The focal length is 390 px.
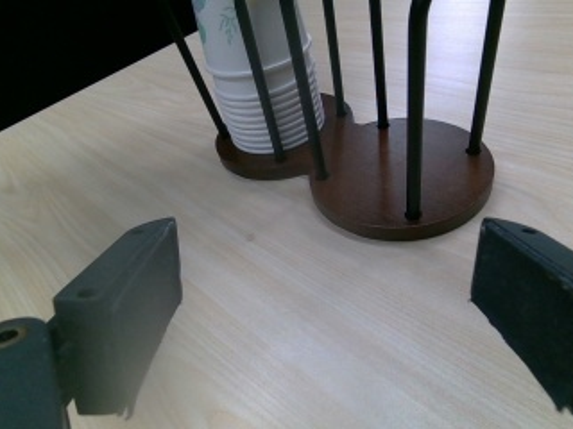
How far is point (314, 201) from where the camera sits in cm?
24.4

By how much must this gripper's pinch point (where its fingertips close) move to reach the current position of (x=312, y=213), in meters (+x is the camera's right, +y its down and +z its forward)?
(0.006, -0.007, 0.123)

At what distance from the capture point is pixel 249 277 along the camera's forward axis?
20.8 cm

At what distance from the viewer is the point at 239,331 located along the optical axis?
0.608 ft

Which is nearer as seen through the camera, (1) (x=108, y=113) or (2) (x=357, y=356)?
(2) (x=357, y=356)

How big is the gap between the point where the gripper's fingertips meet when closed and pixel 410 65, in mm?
78

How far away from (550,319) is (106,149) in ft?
1.21

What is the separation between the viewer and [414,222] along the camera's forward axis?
0.648ft

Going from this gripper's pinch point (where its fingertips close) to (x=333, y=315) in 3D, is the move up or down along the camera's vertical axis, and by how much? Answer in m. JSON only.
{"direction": "down", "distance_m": 0.041}

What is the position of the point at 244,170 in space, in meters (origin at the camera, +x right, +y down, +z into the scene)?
(-0.029, -0.030, 0.271)

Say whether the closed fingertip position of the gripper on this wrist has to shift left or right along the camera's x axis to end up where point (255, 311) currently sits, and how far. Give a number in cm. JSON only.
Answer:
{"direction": "left", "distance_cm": 2.5}

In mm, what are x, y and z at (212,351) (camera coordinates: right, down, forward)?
(-34, 63, 180)

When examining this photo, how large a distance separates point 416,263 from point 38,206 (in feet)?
0.95

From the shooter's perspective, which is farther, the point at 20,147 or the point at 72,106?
the point at 72,106

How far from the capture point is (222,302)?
7.88 inches

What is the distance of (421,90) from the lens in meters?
0.15

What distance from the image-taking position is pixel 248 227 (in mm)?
238

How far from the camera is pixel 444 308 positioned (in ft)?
0.56

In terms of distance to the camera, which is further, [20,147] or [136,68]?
[136,68]

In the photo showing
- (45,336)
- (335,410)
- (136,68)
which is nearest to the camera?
(45,336)

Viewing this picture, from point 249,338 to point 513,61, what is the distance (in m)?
0.31

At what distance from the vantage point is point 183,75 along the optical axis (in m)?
0.46

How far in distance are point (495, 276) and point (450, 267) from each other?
104mm

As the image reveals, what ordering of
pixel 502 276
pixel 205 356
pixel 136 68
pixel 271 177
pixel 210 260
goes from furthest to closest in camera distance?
pixel 136 68
pixel 271 177
pixel 210 260
pixel 205 356
pixel 502 276

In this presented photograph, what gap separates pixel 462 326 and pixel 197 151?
23.9 centimetres

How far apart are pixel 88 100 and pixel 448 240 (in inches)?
17.42

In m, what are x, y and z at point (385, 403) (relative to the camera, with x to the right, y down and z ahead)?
(0.038, 0.072, 0.147)
